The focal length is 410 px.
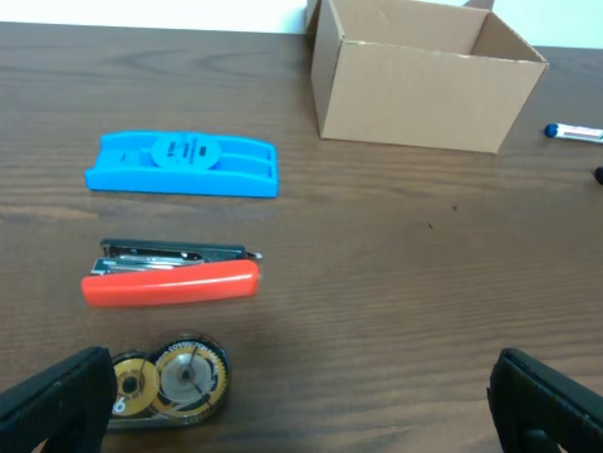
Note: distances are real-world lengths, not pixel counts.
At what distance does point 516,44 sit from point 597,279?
23.5cm

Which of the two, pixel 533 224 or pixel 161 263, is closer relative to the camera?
pixel 161 263

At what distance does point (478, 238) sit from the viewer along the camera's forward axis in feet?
1.088

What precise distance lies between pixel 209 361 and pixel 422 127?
29.9 cm

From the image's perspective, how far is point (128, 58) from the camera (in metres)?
0.468

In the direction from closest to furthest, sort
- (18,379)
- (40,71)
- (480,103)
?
(18,379)
(480,103)
(40,71)

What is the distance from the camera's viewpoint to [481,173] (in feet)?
1.310

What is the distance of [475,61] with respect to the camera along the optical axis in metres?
0.350

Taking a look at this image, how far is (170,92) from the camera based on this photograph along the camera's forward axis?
42.6cm

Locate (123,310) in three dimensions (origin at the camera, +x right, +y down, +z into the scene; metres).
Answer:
(-0.106, 0.050, 0.243)

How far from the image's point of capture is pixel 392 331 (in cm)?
25.9

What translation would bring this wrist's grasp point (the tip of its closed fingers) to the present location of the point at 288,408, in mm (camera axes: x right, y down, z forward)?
(-6, 63, 121)

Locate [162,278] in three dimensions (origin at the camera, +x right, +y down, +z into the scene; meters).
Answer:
(-0.082, 0.031, 0.241)

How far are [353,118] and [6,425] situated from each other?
14.30 inches

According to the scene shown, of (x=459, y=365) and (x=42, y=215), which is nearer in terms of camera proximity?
(x=459, y=365)

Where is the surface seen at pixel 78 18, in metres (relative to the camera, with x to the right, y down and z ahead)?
(-0.284, -0.265, 0.514)

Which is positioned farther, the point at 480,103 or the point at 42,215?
the point at 480,103

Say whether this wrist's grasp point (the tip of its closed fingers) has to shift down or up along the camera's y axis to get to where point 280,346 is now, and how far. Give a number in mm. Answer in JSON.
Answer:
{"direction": "down", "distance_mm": 37}

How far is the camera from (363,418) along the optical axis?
0.218 metres

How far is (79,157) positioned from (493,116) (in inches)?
14.79

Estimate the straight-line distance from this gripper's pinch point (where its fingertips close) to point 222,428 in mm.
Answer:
135

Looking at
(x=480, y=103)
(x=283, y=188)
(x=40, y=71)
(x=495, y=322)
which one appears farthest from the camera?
(x=40, y=71)

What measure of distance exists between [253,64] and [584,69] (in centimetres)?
53.5

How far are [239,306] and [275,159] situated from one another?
135 millimetres

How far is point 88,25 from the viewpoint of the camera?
0.516 m

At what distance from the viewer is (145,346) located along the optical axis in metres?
0.229

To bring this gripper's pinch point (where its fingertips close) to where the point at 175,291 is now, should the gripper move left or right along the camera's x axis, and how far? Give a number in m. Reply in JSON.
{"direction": "left", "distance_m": 0.074}
